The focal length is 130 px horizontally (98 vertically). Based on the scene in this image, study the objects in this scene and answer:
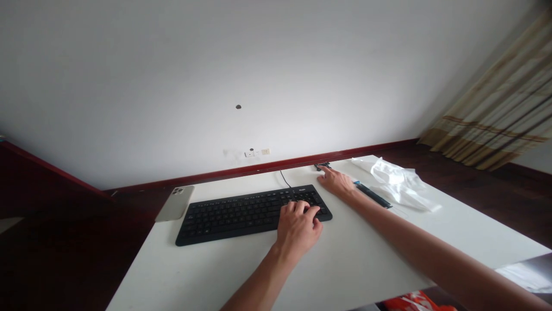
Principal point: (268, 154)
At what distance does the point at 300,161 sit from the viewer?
178.4 centimetres

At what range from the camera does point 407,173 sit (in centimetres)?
49.7

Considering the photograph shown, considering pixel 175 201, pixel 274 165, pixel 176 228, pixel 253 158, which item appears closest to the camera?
pixel 176 228

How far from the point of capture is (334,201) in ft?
1.349

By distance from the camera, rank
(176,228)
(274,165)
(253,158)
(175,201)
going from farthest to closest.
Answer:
(274,165) → (253,158) → (175,201) → (176,228)

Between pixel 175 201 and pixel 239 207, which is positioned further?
pixel 175 201

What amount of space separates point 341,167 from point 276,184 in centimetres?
30.0

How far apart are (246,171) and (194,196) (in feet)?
3.886

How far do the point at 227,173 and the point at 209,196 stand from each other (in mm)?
1175

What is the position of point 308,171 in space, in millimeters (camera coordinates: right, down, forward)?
(165, 91, 552)

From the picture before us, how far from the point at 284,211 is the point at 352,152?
1.891m

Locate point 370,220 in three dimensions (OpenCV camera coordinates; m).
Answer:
(0.257, 0.219, 0.338)

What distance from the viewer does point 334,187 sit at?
1.442 ft

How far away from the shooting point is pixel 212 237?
0.351m

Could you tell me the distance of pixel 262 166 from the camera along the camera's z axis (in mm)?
1678

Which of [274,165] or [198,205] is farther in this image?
[274,165]

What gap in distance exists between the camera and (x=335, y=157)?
1.837m

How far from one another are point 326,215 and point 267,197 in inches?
7.26

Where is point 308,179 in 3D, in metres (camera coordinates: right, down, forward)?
(0.153, 0.123, 0.513)

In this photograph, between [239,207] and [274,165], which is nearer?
[239,207]

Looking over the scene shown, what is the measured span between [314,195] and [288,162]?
4.273 ft

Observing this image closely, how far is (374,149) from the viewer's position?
1.779 meters

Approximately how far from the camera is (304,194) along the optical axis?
442mm
